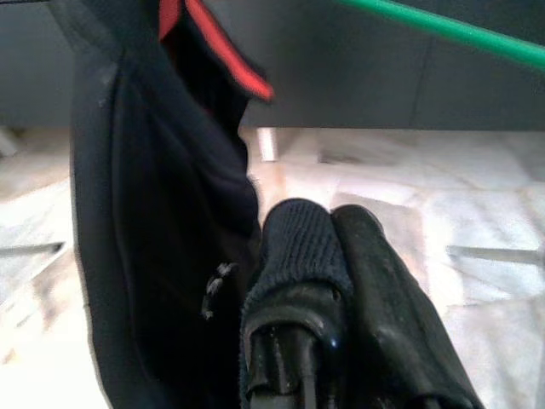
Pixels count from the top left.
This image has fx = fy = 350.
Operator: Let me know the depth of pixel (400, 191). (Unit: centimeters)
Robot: 90.5 centimeters
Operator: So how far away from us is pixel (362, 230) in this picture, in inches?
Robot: 2.8 inches
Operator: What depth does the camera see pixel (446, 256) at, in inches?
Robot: 31.0 inches
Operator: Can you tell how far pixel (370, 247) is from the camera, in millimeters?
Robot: 66 millimeters
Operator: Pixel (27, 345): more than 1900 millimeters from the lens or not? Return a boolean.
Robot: false
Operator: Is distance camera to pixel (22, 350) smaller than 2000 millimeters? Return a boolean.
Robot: true
